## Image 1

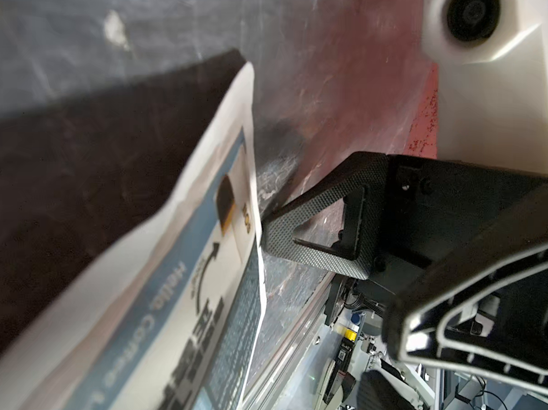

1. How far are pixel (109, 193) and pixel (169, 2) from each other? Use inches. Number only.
1.4
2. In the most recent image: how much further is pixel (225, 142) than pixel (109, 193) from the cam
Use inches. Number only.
0.9
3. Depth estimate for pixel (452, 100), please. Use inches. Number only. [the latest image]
5.7
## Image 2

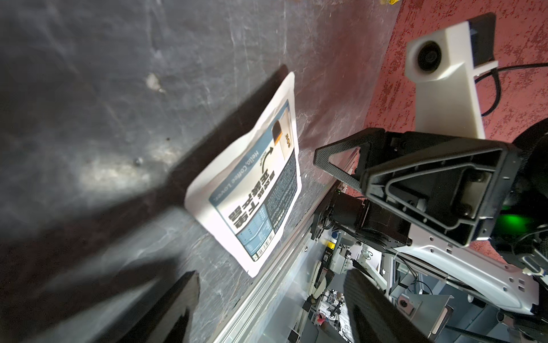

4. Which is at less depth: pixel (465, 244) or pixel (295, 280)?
pixel (465, 244)
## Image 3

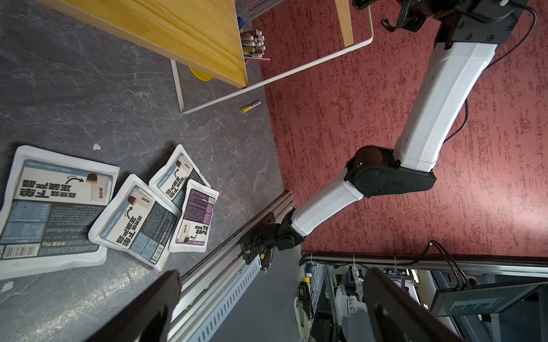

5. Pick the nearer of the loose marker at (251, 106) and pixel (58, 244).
pixel (58, 244)
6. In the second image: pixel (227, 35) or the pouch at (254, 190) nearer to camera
pixel (227, 35)
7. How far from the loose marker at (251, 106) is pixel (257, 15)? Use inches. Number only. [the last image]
16.7
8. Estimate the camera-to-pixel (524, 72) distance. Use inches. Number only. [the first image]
4.7
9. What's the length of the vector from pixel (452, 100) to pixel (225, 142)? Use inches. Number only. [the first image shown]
4.6
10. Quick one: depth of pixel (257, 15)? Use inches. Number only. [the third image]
31.2
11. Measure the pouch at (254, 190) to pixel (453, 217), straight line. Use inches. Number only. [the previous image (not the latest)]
5.1
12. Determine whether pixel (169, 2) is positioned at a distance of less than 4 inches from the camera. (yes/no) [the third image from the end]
Yes
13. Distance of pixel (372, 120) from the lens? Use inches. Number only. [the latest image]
27.3
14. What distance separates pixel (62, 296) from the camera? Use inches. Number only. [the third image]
8.6
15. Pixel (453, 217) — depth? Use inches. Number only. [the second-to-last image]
4.9
